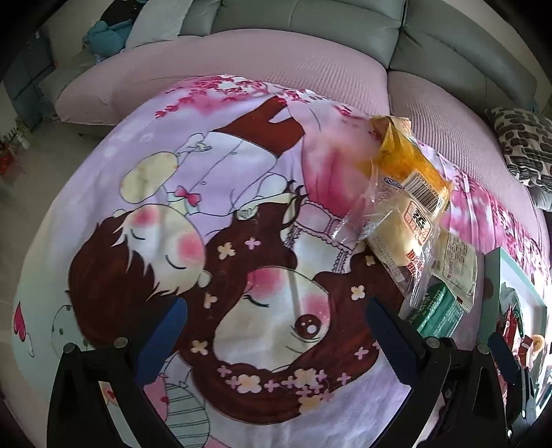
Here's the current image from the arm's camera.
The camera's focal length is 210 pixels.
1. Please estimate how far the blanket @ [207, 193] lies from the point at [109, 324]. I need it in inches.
Straight line: 6 in.
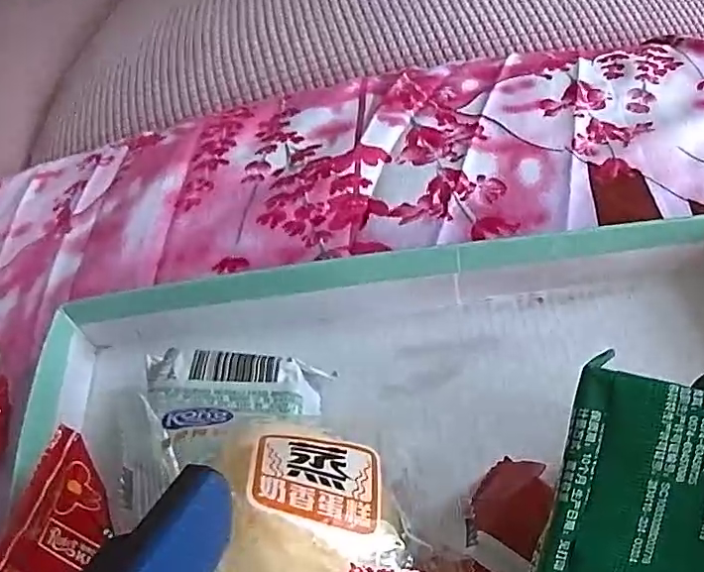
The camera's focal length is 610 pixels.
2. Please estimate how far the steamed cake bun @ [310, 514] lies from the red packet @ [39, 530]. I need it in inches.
Straight line: 4 in.
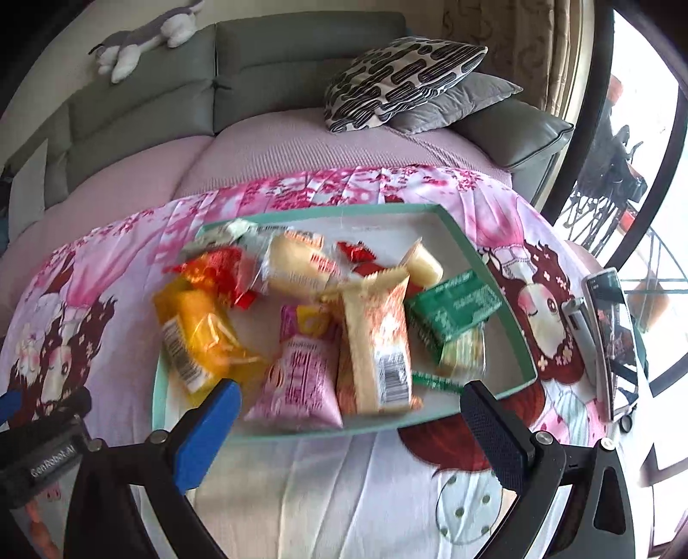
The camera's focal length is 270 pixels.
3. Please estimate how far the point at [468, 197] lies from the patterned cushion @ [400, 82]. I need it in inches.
Straight line: 12 in.
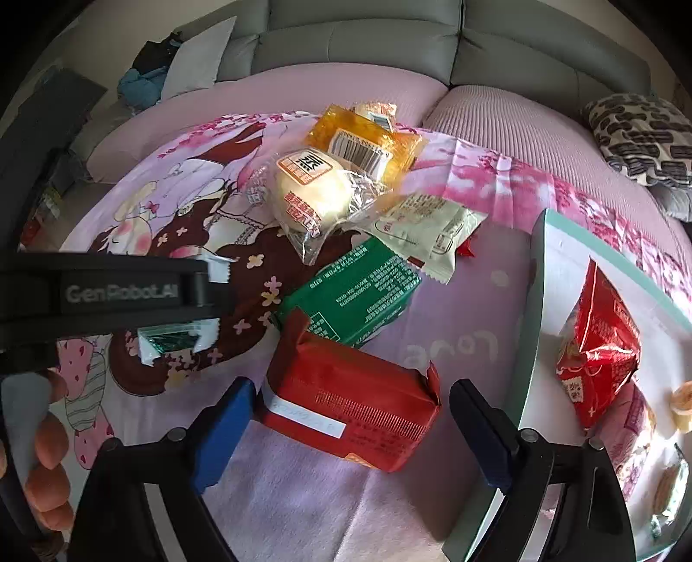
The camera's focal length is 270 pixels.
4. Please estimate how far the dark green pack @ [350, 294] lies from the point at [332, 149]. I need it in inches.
Straight line: 5 in.
